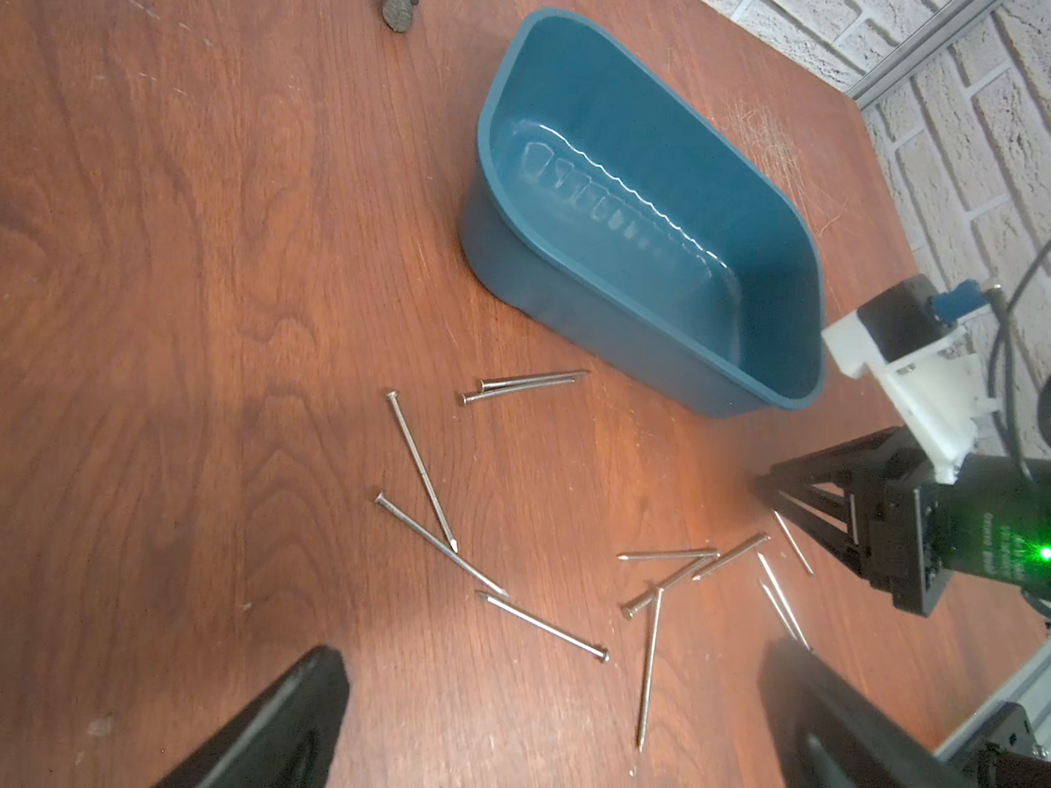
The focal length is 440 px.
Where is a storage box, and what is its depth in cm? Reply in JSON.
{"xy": [552, 286], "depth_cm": 22.0}
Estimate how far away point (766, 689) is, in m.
0.094
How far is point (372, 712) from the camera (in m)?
0.173
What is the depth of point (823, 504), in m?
0.278
